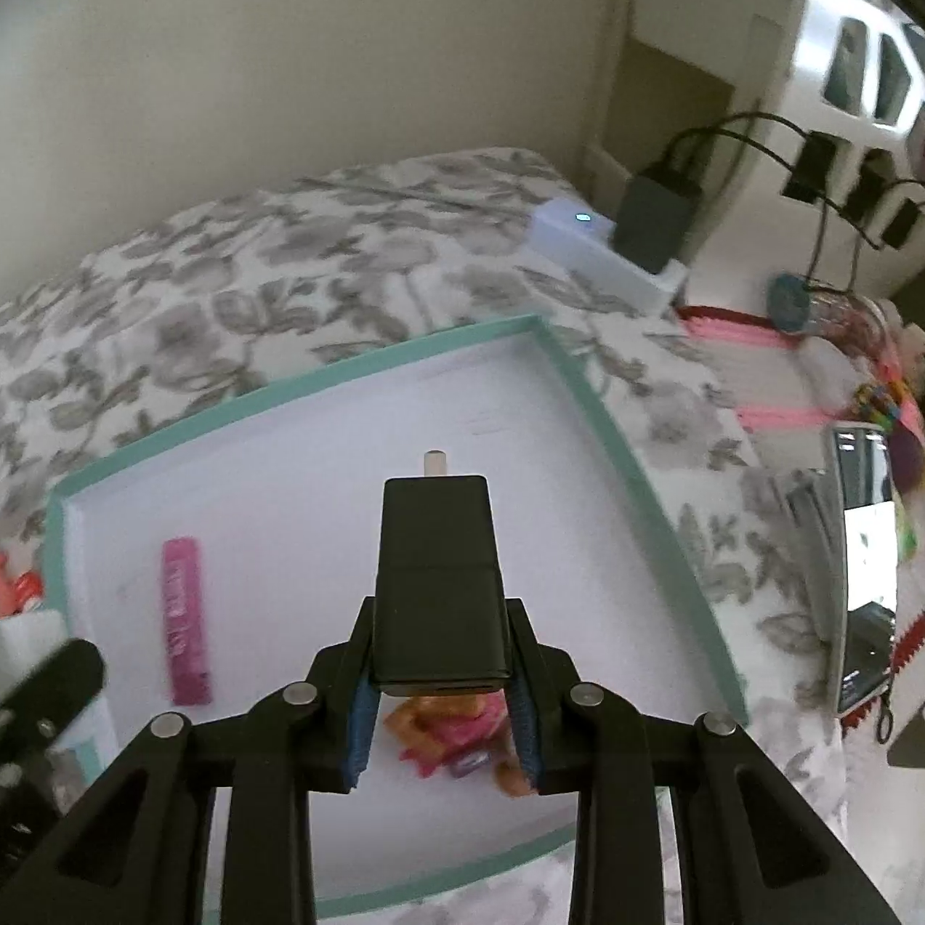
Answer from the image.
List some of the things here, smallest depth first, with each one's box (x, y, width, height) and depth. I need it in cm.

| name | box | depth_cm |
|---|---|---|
| pink eraser stick | [162, 538, 49, 168] | 16.4 |
| black power adapter | [611, 162, 90, 113] | 20.5 |
| white tray with green rim | [44, 316, 702, 601] | 20.9 |
| white power strip | [527, 198, 161, 118] | 26.2 |

